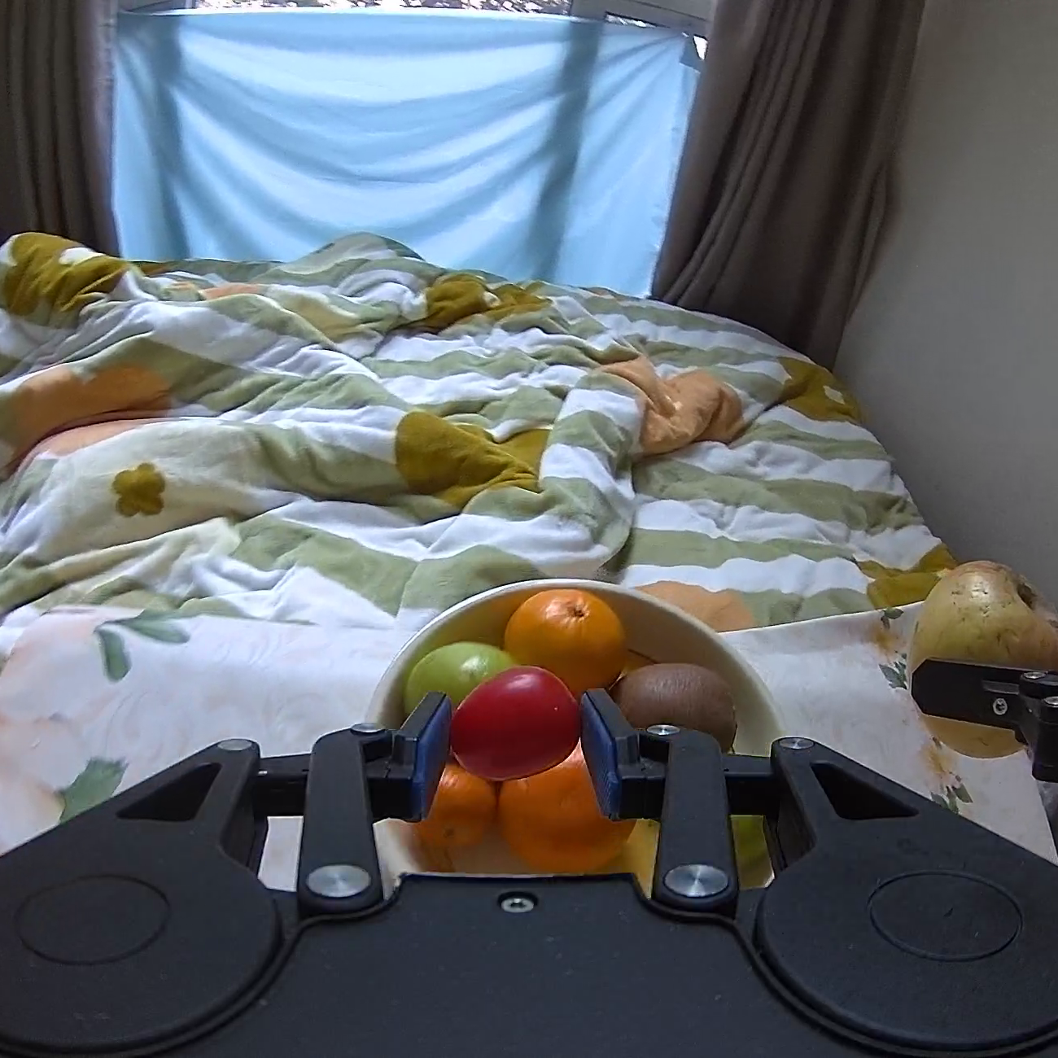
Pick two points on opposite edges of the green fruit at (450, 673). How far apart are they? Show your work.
True size ≈ 4.6 cm
Edge pixels: (403, 707), (491, 645)
Size in pixels = √((491 - 403)² + (707 - 645)²) = 108 px
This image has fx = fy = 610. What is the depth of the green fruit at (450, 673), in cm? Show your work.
Depth = focal length × true size / size in pixels = 610 × 4.6 / 108 = 26.0 cm
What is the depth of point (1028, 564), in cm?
66.8
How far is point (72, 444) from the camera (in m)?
0.574
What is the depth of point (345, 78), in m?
0.917
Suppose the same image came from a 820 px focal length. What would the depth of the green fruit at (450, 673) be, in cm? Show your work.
Depth = focal length × true size / size in pixels = 820 × 4.6 / 108 = 34.9 cm
